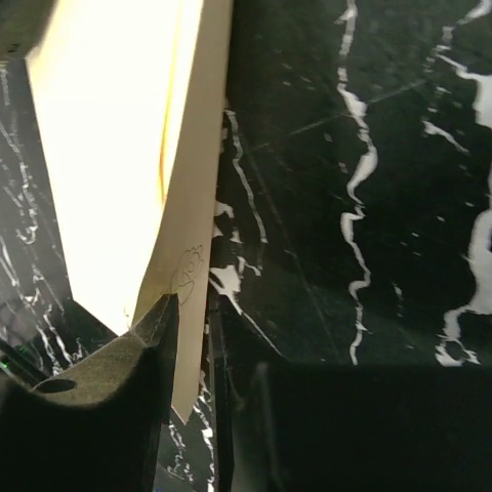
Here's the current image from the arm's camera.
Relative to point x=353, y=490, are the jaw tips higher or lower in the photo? Higher
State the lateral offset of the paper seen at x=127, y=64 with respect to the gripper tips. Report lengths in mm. Left: 22 millimetres
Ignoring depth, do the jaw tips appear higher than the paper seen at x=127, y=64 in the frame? No
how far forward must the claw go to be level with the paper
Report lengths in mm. ~68 millimetres
